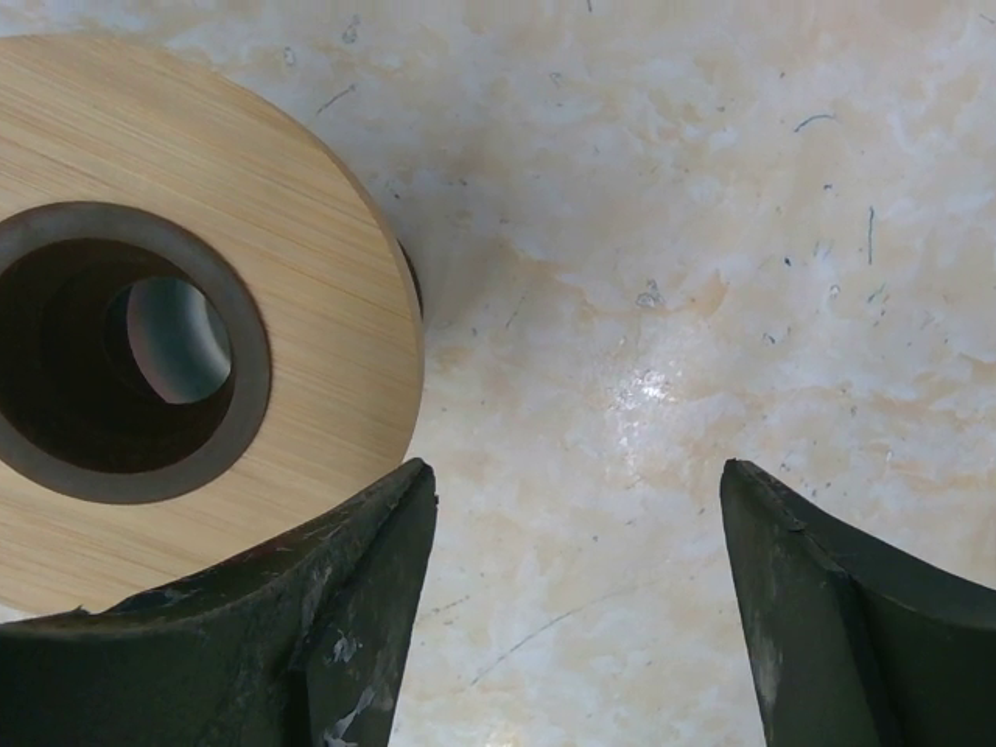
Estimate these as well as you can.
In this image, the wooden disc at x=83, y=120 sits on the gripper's left.
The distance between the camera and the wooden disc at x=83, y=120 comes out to 12.3 cm.
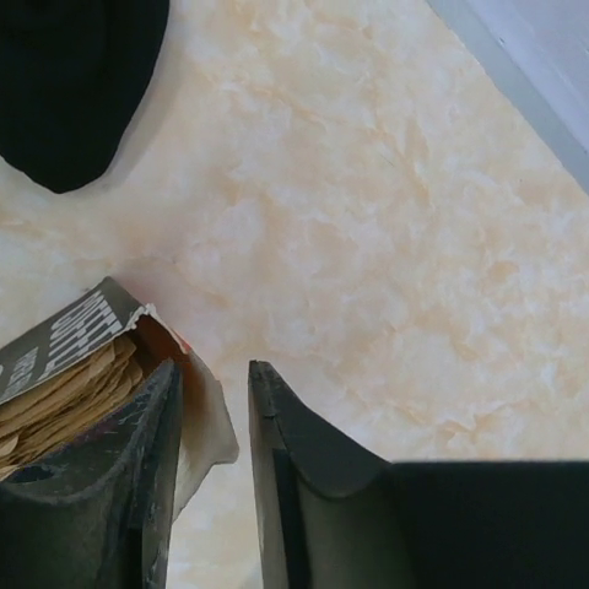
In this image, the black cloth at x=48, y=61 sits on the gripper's left.
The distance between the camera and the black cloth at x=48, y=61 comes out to 21.2 cm.
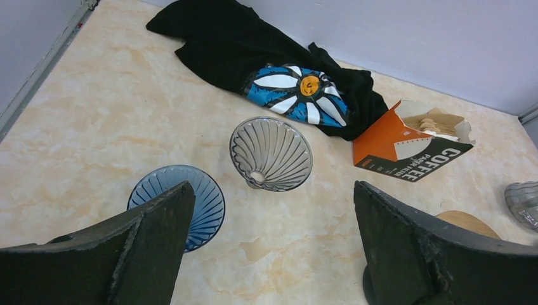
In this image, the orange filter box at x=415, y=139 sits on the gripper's right.
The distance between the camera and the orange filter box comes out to 41.0 cm.
